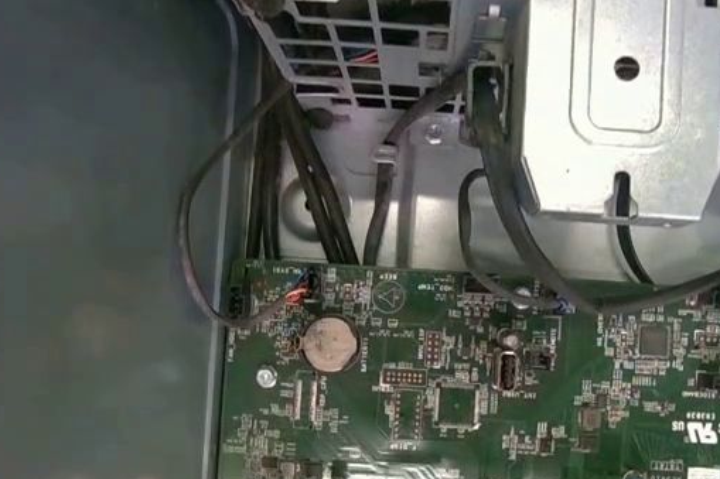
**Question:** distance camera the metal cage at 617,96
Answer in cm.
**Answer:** 13.3 centimeters

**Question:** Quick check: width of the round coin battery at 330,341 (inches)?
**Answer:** 0.9 inches

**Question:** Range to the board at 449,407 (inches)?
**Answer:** 8.4 inches

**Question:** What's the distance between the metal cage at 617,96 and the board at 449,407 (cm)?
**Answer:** 12.5 centimeters

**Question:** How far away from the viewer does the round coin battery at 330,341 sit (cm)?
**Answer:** 20.6 centimeters

